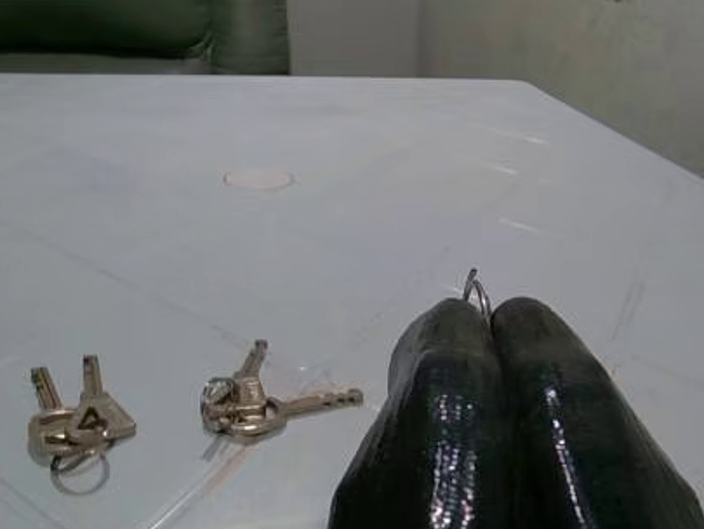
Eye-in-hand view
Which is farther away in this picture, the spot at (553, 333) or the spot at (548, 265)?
the spot at (548, 265)
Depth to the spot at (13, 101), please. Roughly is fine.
864 millimeters
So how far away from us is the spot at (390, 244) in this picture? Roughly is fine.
452 millimeters
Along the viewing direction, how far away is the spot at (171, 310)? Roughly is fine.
365 millimeters
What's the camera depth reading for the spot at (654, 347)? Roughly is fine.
347 millimeters
